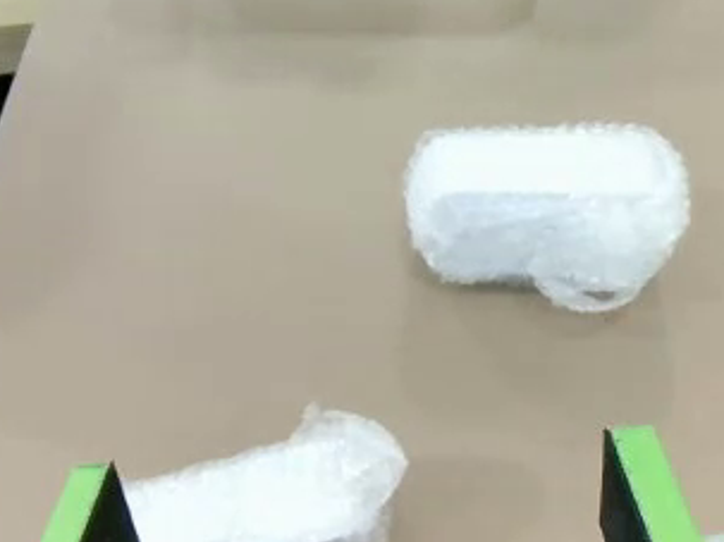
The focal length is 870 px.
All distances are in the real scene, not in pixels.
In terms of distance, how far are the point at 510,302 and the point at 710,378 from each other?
13.1 cm

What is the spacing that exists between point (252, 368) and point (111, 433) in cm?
9.3

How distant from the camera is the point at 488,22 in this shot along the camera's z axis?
0.620 metres

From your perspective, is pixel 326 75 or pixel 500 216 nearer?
pixel 500 216

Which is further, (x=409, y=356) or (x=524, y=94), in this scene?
(x=524, y=94)

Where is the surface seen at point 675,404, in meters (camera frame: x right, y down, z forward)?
(0.182, 0.079, 0.482)

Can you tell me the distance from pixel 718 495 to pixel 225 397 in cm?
29.0

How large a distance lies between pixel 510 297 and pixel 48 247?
0.303 m

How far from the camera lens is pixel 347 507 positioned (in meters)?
0.390

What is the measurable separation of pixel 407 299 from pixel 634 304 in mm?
139

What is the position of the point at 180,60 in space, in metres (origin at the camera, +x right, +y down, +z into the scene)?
(-0.135, -0.155, 0.622)

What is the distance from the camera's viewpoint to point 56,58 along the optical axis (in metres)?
0.633

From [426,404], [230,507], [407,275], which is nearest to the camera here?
[230,507]

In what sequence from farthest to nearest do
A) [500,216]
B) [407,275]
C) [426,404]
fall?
[407,275]
[426,404]
[500,216]

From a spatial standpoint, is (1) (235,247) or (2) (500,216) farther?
(1) (235,247)

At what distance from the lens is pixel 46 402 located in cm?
50.8

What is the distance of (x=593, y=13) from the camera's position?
0.618 metres

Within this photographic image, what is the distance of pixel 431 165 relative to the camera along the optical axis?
46.8 cm

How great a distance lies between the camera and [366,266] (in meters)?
0.535

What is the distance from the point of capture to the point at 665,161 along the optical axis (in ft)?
1.497

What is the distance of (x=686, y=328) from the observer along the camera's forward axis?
50.2cm

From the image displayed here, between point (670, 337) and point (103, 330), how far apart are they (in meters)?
0.347

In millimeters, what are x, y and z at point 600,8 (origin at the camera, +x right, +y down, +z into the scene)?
(182, -197, 620)
